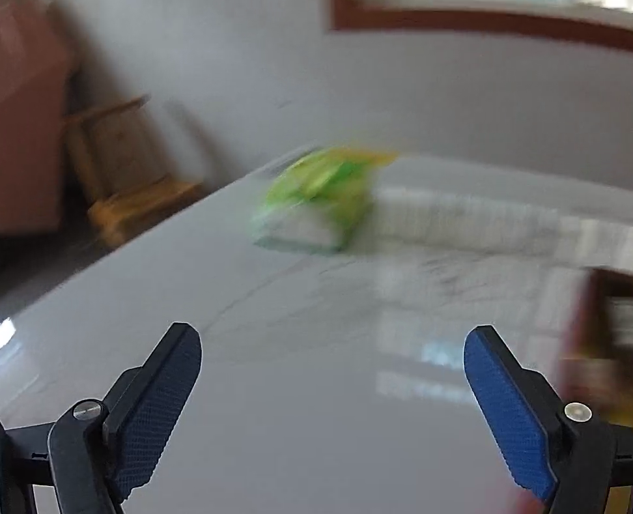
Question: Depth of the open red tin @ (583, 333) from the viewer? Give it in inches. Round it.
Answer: ~9in.

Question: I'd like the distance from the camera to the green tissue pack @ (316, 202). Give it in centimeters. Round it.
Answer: ~40cm.

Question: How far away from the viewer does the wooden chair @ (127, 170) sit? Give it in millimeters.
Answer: ~1483mm.

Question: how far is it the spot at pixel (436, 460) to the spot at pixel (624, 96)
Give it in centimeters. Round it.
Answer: ~113cm.

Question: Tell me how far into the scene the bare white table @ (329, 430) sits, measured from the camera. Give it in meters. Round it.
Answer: ~0.23m.

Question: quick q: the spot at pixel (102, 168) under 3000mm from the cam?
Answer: Yes.

